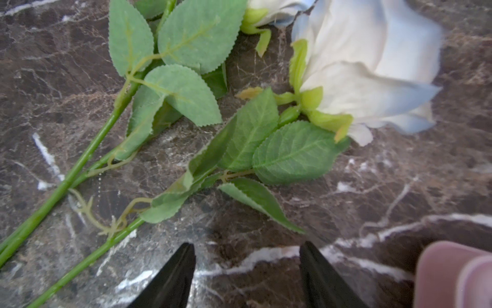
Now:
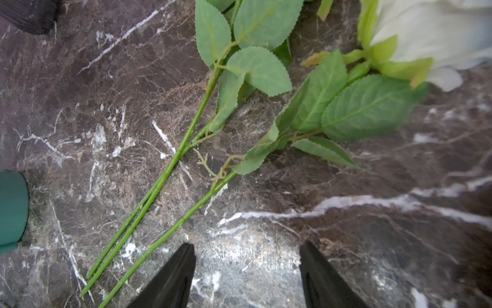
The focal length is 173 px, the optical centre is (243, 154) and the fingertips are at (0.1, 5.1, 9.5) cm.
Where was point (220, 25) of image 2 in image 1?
[141, 31]
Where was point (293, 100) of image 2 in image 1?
[217, 137]
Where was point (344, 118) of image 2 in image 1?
[275, 162]
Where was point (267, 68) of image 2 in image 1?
[195, 93]
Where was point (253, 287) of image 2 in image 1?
out of view
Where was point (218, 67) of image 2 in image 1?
[132, 80]
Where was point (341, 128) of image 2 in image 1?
[272, 171]
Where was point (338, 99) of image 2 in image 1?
[269, 141]
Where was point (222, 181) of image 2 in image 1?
[123, 231]
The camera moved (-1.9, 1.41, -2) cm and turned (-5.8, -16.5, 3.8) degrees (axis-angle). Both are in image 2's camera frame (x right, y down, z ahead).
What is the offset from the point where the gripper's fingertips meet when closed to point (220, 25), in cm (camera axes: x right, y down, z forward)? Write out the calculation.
Same point in image 1: (141, 31)
Lens distortion: small
Corrected for the turn = (141, 31) rotated by (5.8, 16.5, -3.8) degrees = (187, 26)
Parallax in x = 187 - 220 = -33 px
Pixels from centre = 187 - 243 = -56 px
Depth = (focal length · move right - pixels from centre · move ahead) / parallax = (173 · (-1.9) - (-56) · (-2)) / (-33) = (-328.7 - 112) / (-33) = -440.7 / (-33) = 13.4 cm
Right of the camera ≈ -1.8 cm
Down from the camera ≈ -9.3 cm
Offset = (right, down, depth) - fingertips = (-1.8, -9.3, 13.4) - (0.1, 5.1, 9.5) = (-1.9, -14.4, 3.9) cm
Between the fingers? no
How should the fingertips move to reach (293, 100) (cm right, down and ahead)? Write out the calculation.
Same point in image 1: (217, 137)
Lens distortion: small
Corrected for the turn = (217, 137) rotated by (5.8, 16.5, -3.8) degrees = (265, 119)
Parallax in x = 265 - 293 = -28 px
Pixels from centre = 265 - 243 = 22 px
Depth = (focal length · move right - pixels from centre · move ahead) / parallax = (173 · (-1.9) - 22 · (-2)) / (-28) = (-328.7 - (-44)) / (-28) = -284.7 / (-28) = 10.2 cm
Right of the camera ≈ 2.9 cm
Down from the camera ≈ -3.0 cm
Offset = (right, down, depth) - fingertips = (2.9, -3.0, 10.2) - (0.1, 5.1, 9.5) = (2.8, -8.1, 0.7) cm
Between the fingers? no
